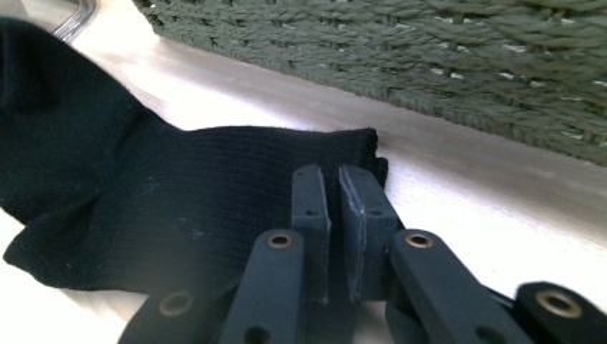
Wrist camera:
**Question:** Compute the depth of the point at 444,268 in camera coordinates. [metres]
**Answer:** 0.060m

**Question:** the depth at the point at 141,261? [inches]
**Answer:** 4.1in

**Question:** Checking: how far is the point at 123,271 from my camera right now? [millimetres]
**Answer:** 105mm

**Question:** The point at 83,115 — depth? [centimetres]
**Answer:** 17.3cm

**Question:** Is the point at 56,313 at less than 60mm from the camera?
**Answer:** no

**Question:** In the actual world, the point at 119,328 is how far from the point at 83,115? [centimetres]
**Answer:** 11.8cm

